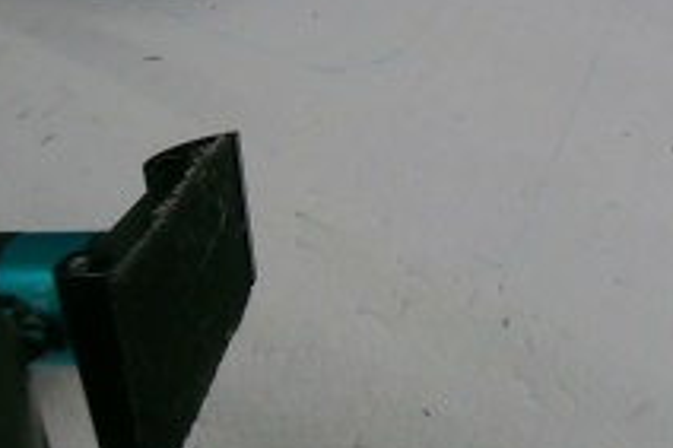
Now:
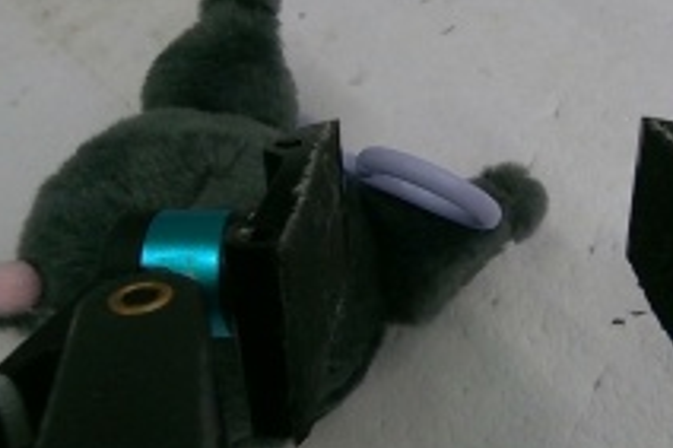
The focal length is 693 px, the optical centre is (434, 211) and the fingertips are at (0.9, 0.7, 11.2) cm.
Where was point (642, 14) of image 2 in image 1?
[234, 100]
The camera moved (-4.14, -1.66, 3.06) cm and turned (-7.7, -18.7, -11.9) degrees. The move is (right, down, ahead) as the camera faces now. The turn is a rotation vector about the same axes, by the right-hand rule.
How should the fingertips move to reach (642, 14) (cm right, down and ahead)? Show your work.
In image 1: (234, 100)
Lens distortion: small
With the camera's turn undone = (234, 100) rotated by (7.7, 18.7, 11.9) degrees = (498, -9)
Parallax in x = 498 - 642 = -144 px
Pixels from centre = 498 - 434 = 64 px
Depth = (focal length * move right - pixels from centre * move ahead) / parallax = (693 * (-4.14) - 64 * 3.06) / (-144) = (-2869.02 - 195.84) / (-144) = -3064.86 / (-144) = 21.3 cm
Right of the camera = (x - centre x) * depth / focal length = (642 - 434) * 21.3 / 693 = 6.4 cm
Down from the camera = (y - centre y) * depth / focal length = (14 - 211) * 21.3 / 693 = -6.1 cm
From the fingertips = (right, down, depth) - fingertips = (6.4, -6.1, 21.3) - (0.9, 0.7, 11.2) = (5.5, -6.8, 10.1) cm
Would the fingertips close on that exact spot? no
